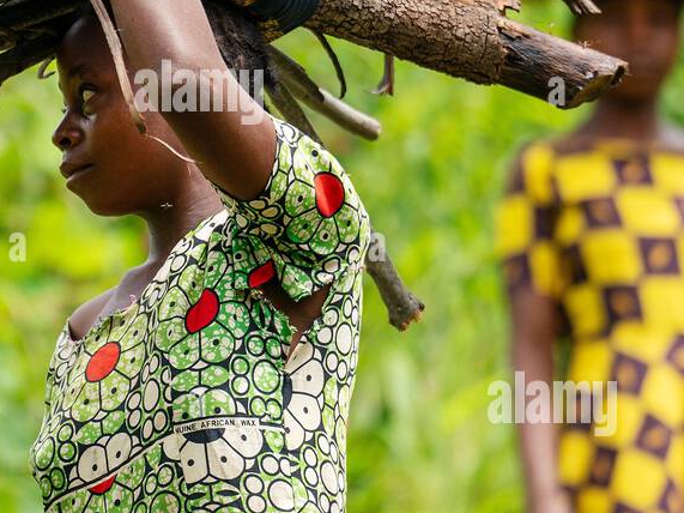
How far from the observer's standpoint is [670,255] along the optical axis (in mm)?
3515

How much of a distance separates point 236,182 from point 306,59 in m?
2.84

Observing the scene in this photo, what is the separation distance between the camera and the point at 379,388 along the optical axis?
4.51 metres

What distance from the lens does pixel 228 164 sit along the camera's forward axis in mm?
1780

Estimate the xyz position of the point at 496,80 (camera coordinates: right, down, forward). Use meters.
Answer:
(0.20, -0.23, 2.16)

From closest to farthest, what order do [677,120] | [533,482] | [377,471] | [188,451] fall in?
[188,451], [533,482], [377,471], [677,120]

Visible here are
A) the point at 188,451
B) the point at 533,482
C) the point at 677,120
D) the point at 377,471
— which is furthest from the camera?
the point at 677,120

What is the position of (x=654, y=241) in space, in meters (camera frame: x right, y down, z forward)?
(0.64, -0.03, 3.52)

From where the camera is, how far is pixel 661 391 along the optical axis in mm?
3454

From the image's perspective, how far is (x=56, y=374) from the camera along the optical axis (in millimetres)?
2145

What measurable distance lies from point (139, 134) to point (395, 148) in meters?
2.75

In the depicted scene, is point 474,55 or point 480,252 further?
point 480,252

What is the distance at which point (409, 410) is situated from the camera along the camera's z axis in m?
4.48

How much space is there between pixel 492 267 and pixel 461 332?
0.76 ft

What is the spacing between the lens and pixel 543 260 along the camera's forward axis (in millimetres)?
3607

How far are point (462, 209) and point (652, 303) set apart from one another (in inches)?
53.4

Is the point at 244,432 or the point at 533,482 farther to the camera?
the point at 533,482

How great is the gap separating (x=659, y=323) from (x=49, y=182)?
1.69 metres

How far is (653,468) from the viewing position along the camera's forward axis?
342cm

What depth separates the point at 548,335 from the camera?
358 centimetres

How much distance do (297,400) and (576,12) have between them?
2.27ft

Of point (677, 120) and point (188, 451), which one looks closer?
point (188, 451)

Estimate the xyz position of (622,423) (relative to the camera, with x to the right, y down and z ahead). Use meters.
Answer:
(0.56, 0.33, 3.45)
